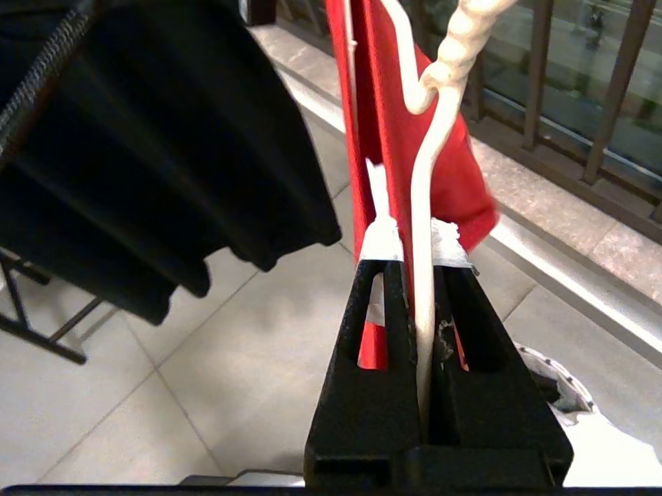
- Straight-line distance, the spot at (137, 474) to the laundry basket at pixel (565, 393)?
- 1.077 metres
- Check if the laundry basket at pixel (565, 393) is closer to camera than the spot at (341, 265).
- Yes
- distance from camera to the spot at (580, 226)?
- 0.782 metres
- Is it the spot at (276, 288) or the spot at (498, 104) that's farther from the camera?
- The spot at (276, 288)
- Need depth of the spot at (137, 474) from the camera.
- 1.190 metres
